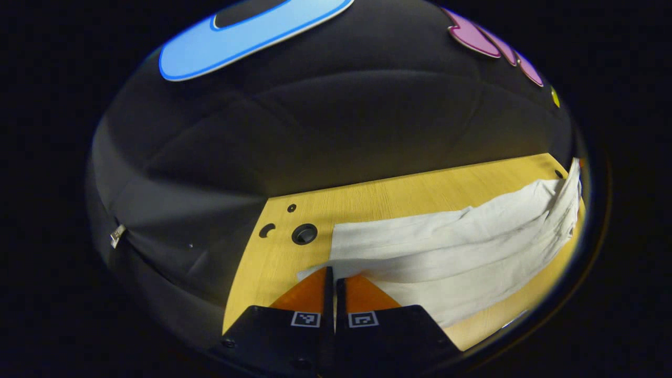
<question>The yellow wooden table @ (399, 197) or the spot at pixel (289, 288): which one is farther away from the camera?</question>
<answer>Looks like the yellow wooden table @ (399, 197).</answer>
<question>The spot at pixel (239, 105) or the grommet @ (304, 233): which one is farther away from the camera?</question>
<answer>Looks like the grommet @ (304, 233).</answer>
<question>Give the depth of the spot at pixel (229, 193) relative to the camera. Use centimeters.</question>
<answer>Around 37 centimeters.</answer>
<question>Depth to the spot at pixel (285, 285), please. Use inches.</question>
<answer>Roughly 9 inches.</answer>
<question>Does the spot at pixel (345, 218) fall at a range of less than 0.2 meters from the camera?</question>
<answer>no</answer>
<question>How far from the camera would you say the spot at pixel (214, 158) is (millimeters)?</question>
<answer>264 millimeters from the camera.</answer>
